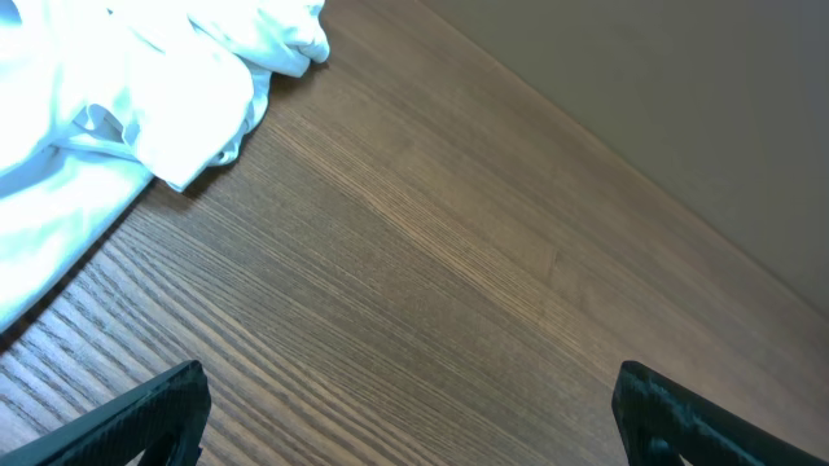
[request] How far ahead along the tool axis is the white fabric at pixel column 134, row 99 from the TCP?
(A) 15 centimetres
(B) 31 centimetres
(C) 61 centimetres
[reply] A
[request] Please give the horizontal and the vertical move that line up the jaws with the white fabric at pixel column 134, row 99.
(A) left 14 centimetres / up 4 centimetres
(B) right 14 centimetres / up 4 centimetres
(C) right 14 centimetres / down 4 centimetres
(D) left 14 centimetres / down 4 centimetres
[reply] A
